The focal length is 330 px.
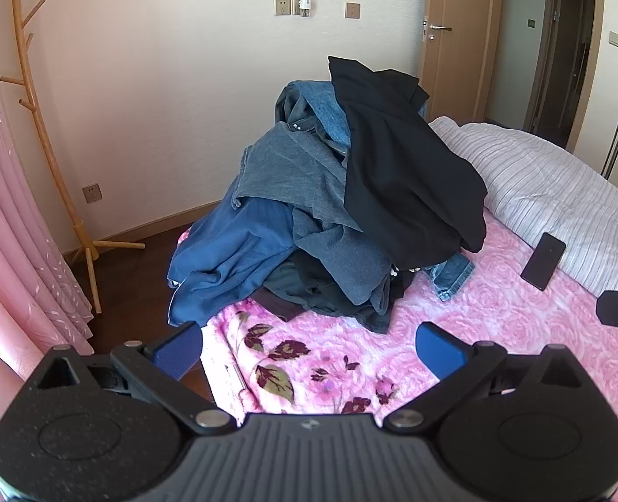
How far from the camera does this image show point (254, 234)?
49.5 cm

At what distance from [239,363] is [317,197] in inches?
10.15

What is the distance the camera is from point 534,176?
664 millimetres

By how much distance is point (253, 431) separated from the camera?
0.06m

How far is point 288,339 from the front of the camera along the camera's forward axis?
0.48 metres

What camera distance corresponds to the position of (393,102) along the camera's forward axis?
397 mm

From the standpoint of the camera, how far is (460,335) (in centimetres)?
49.2

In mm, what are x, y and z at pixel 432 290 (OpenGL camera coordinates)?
(216, -68, -554)

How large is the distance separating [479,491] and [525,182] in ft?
2.64

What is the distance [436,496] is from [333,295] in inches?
17.55

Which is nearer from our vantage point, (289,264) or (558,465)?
(558,465)

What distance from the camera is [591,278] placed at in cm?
50.2

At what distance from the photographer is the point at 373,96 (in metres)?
0.40

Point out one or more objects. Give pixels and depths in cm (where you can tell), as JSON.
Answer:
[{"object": "black garment", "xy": [405, 166], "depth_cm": 40.3}, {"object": "pink floral blanket", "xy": [515, 316], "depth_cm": 50.7}, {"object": "door", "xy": [454, 42]}, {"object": "wooden coat stand", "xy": [47, 139]}]

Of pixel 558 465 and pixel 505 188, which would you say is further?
pixel 505 188

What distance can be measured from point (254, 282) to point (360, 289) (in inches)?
6.56

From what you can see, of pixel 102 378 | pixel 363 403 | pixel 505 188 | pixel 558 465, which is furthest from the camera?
pixel 505 188

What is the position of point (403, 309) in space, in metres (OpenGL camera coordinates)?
(0.154, -0.094, -0.526)
